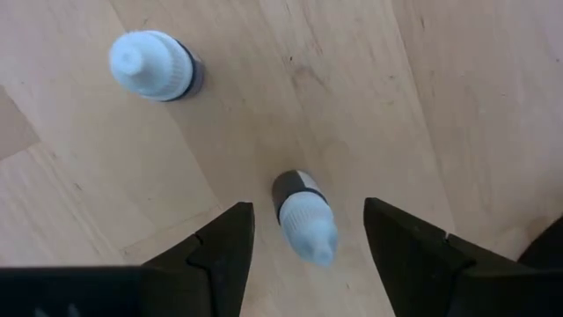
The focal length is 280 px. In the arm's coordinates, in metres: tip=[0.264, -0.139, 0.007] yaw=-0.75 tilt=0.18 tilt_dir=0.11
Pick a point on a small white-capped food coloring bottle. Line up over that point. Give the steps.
Small white-capped food coloring bottle: pixel (303, 214)
Going straight down, the gripper lands at: (311, 208)
Offset right in the image ≈ -0.007 m
Offset up in the image ≈ 0.008 m (measured in the arm's xy plane; from this camera angle, the point appears below the landing spot)
Image right, in the arm's axes = (cos(yaw), sin(yaw)) = (cos(-0.75), sin(-0.75)) = (0.732, -0.682)
Image up, in the arm's axes = (-sin(yaw), cos(yaw)) = (0.682, 0.732)
Move = offset right · image right + offset up · image up = -0.007 · (0.732, -0.682) + 0.008 · (0.682, 0.732) = (0.000, 0.011) m
New position = tip + move = (0.264, -0.139) + (0.000, 0.011) = (0.264, -0.128) m
Length of the move = √(0.000² + 0.011²) = 0.011 m
Lined up before the move (within 0.02 m)? 0.011 < 0.02, so yes
